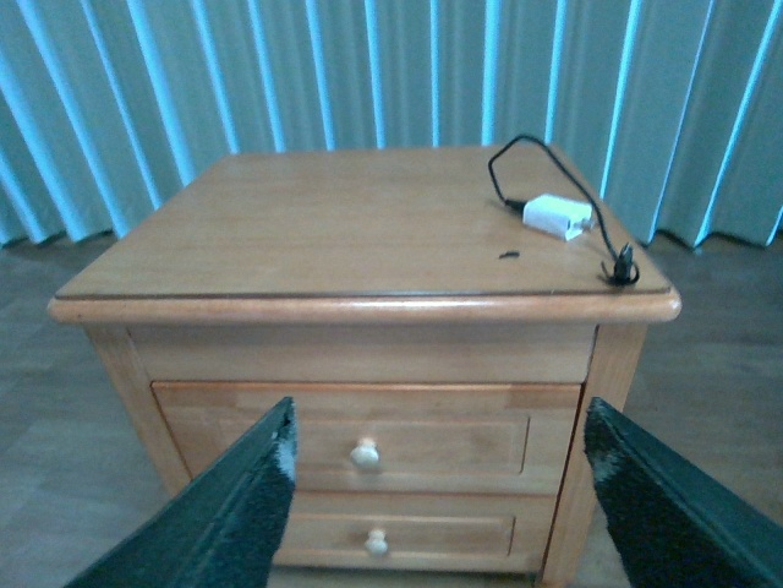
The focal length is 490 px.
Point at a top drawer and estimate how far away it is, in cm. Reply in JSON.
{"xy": [466, 352], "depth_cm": 38.5}
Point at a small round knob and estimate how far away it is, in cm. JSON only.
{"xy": [376, 545], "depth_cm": 52.3}
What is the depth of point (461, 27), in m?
1.15
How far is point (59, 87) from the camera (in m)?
1.33
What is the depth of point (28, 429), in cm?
93.9
